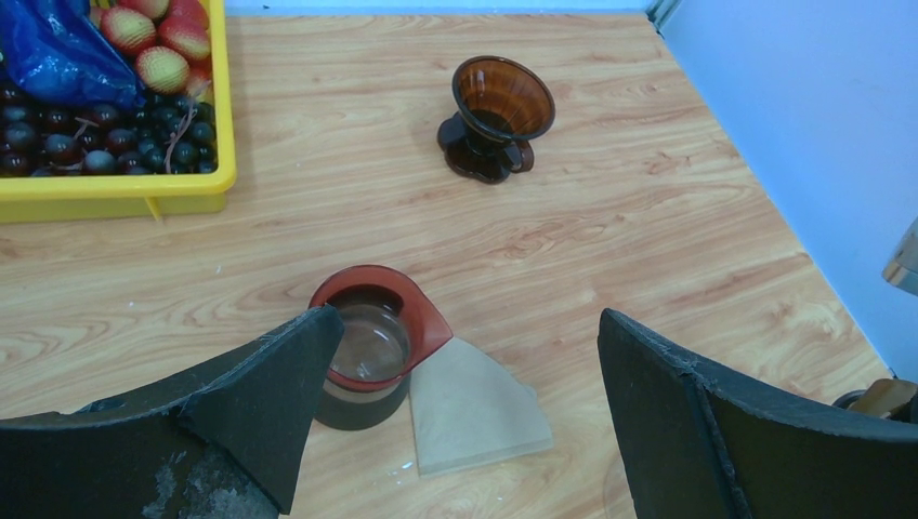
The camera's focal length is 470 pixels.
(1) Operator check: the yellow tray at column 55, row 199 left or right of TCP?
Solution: left
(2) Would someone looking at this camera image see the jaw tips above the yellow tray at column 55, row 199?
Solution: no
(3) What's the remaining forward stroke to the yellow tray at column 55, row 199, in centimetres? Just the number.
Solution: 16.3
